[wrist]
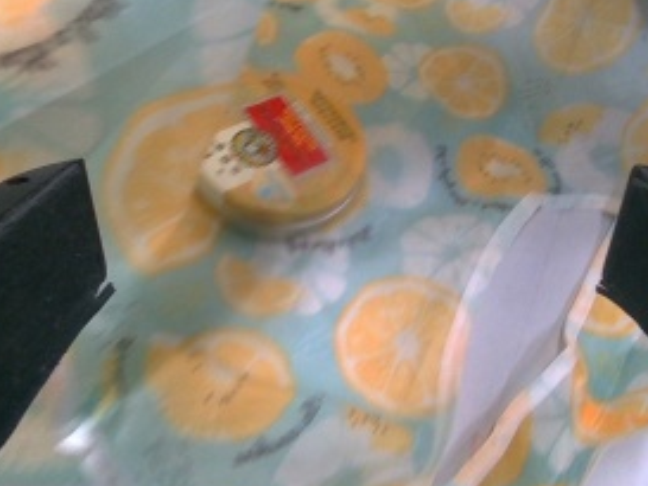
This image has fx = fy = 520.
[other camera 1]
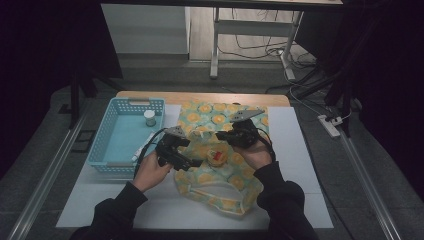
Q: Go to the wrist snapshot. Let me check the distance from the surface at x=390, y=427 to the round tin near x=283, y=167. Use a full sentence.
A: The Euclidean distance from the surface at x=390, y=427 to the round tin near x=283, y=167 measures 3.9 inches.
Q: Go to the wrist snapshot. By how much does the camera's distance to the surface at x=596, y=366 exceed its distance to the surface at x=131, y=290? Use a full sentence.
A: Subtracting the depth of the surface at x=131, y=290 from that of the surface at x=596, y=366 gives 1.1 inches.
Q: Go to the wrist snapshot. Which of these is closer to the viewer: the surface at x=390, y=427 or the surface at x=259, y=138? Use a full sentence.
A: The nearer to the camera, of the surface at x=390, y=427 and the surface at x=259, y=138, is the surface at x=390, y=427.
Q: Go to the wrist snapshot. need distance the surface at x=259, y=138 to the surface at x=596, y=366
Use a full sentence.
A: A string stretched from the surface at x=259, y=138 to the surface at x=596, y=366 would measure 6.5 inches.
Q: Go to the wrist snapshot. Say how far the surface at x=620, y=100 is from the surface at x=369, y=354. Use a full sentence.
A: The distance of the surface at x=620, y=100 from the surface at x=369, y=354 is about 6.8 inches.
